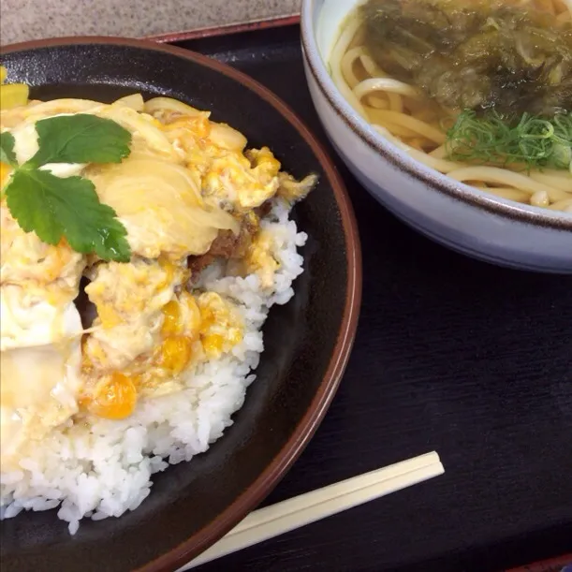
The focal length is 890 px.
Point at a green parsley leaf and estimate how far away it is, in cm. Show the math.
Pixel: (66, 213)
Endpoints: (9, 183), (130, 249)
Span in pixels = √((130 − 9)² + (249 − 183)²) = 138 px
True span ≈ 5.2 cm
Depth = focal length × true span ÷ span in pixels = 890 × 5.2 ÷ 138 = 33.5 cm
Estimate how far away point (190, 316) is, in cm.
36.5
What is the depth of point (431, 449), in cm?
38.0
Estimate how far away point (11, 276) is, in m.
0.34
